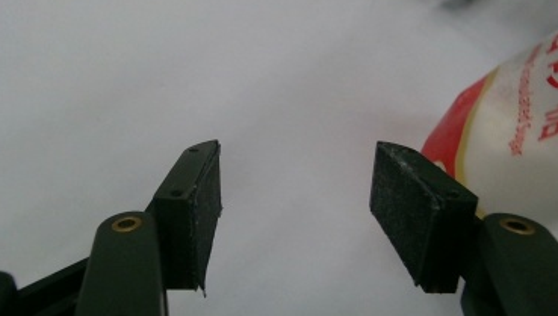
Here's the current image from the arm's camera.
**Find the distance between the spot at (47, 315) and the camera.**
6.0 cm

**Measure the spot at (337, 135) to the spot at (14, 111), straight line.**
19.8 cm

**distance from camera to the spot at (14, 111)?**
18.3 cm

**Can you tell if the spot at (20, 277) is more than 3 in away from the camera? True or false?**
true

